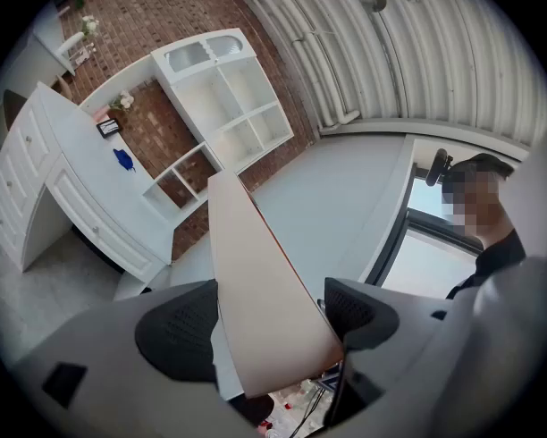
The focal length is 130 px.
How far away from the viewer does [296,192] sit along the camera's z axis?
0.970 meters

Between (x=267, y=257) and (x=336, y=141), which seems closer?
(x=267, y=257)

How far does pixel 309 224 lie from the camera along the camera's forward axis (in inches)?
27.81

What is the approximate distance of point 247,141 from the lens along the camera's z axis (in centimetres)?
96.2

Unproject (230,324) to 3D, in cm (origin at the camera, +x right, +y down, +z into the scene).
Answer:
(-2.5, 6.1, 6.5)

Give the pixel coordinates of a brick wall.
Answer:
[159,123]

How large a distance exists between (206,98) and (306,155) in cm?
109.5

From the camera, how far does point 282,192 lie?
103.6cm

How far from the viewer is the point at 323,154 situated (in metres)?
1.229

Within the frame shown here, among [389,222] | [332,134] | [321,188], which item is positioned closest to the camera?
[389,222]

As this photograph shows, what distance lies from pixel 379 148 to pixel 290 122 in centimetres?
92.5

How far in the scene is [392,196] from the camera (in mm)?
570

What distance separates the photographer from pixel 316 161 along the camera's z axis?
1.176 meters

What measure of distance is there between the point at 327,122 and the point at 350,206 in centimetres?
110.0

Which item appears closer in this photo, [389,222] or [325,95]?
[389,222]

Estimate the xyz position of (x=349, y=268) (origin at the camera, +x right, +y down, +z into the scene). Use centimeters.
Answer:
(28.8, 19.2, 46.2)

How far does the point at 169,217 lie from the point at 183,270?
472mm

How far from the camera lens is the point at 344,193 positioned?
74.5 cm
